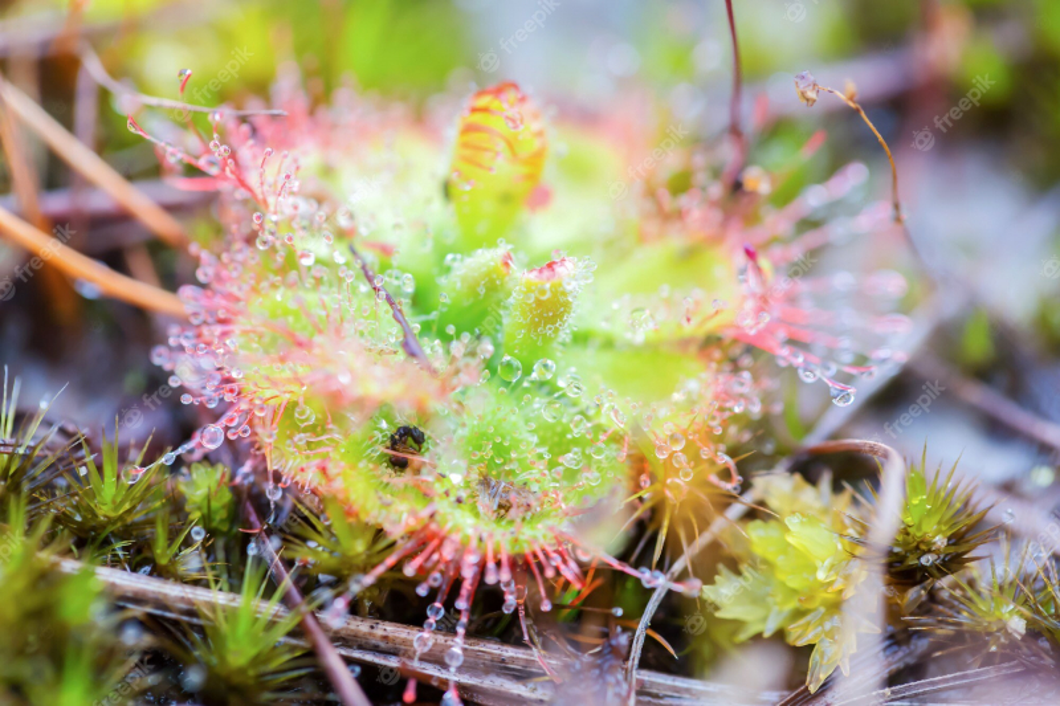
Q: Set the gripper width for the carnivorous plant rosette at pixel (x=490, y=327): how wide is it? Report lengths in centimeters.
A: approximately 2.8 cm
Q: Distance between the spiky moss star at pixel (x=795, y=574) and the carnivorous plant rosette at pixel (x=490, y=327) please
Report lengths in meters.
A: approximately 0.015 m
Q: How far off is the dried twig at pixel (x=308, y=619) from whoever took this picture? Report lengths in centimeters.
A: approximately 3.4 cm
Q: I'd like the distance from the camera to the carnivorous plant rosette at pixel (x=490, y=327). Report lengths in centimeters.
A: approximately 3.8 cm
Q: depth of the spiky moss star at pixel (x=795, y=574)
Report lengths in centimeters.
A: approximately 3.7 cm
